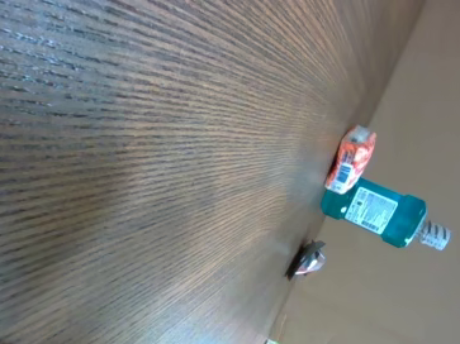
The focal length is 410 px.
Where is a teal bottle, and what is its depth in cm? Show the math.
Position in the image: (387, 213)
Edges: (378, 234), (397, 194)
Apparent size = √((397 − 378)² + (234 − 194)²) = 44 px
Physical size ≈ 5.9 cm
Depth = focal length × physical size ÷ apparent size = 410 × 5.9 ÷ 44 = 55.0 cm
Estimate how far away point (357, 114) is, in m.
0.513
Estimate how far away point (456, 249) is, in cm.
71.6
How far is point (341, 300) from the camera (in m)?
0.811
